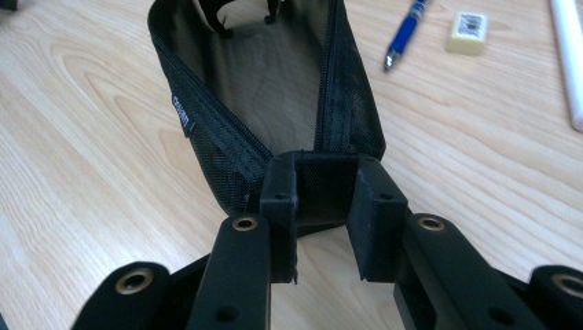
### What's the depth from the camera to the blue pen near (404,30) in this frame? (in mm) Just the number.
221

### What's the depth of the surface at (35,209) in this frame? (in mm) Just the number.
187

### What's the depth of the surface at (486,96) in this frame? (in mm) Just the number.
193

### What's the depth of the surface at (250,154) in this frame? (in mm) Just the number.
98

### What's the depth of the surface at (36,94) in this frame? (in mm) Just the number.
246

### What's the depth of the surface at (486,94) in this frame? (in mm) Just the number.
194

